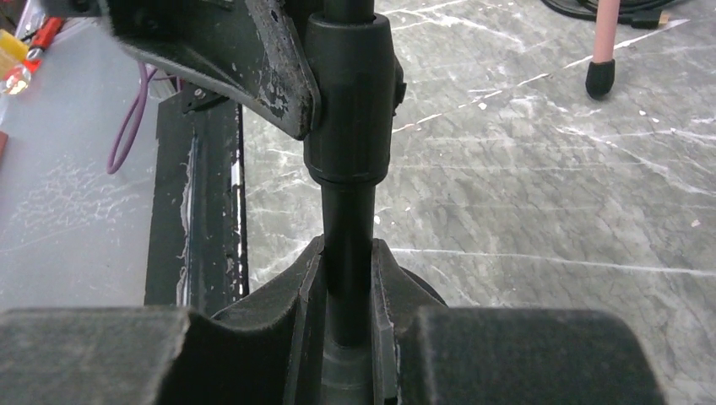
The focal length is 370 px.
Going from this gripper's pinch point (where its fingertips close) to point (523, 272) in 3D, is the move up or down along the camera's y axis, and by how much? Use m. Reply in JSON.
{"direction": "down", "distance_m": 0.033}

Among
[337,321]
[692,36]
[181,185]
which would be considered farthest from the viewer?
[181,185]

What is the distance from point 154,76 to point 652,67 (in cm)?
60.4

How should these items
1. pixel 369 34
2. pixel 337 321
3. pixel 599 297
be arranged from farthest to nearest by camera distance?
pixel 599 297 → pixel 337 321 → pixel 369 34

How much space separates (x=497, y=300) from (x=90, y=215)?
0.49m

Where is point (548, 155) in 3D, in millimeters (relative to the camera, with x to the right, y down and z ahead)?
(149, -37, 296)

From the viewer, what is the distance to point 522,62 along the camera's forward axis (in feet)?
1.12

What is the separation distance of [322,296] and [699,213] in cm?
27.9

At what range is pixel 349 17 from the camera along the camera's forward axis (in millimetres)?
84

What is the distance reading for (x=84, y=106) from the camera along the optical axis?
57.8cm

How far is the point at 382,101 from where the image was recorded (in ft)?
0.31

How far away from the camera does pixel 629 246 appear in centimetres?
25.0

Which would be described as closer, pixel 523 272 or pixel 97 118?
pixel 523 272

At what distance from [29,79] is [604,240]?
95.0 centimetres

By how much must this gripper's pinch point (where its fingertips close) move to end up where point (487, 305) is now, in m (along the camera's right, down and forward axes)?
(0.095, 0.057, 0.117)

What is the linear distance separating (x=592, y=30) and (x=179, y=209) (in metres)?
0.45

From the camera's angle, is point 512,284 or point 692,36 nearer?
point 512,284

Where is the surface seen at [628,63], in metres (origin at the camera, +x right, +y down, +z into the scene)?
(0.221, -0.115, 0.304)

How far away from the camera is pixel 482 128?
326 mm

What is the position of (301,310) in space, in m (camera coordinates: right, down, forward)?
(-0.014, 0.024, 0.079)

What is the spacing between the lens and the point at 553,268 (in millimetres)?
261

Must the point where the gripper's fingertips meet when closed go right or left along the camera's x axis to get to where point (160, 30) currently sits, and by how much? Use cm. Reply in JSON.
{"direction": "left", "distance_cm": 6.1}

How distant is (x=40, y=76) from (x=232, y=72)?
2.711 feet

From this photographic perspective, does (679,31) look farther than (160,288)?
No

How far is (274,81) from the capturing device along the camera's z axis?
0.10m

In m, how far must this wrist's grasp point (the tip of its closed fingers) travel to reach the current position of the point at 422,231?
0.17

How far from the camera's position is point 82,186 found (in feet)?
1.62
